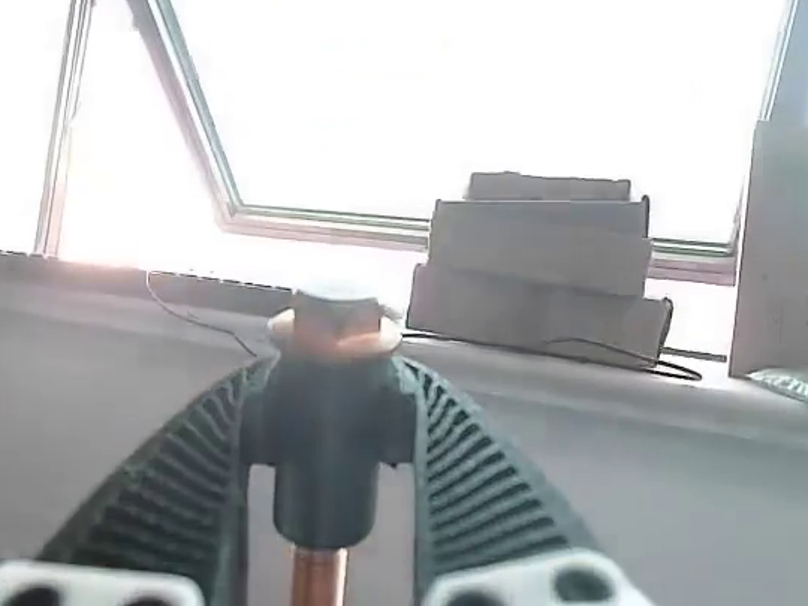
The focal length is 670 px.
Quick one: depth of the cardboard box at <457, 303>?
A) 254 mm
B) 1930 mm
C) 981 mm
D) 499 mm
D) 499 mm
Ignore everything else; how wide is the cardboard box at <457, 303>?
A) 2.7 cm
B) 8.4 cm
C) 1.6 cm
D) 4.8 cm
D) 4.8 cm
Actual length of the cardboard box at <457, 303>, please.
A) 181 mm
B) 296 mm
A) 181 mm
